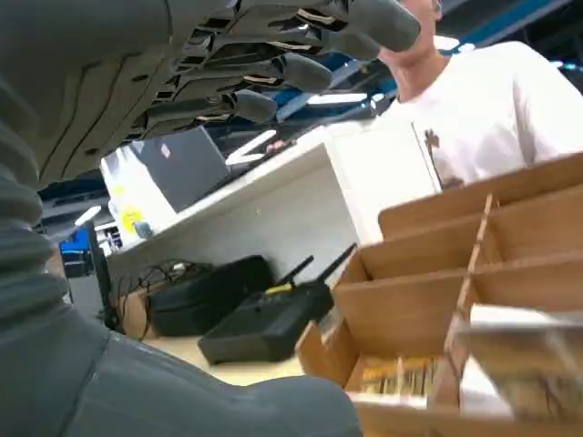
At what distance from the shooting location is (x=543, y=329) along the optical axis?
0.097 meters

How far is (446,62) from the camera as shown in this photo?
819mm

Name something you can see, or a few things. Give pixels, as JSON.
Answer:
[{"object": "box", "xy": [517, 237]}]

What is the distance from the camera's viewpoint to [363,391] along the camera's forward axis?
24.3 cm

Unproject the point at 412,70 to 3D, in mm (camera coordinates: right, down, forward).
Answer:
(256, -313, 819)

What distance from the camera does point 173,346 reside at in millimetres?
803

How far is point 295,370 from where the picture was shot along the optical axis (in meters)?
0.450

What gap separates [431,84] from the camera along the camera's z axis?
32.63 inches

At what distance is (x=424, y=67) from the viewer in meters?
0.810

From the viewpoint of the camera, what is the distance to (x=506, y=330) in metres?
0.104
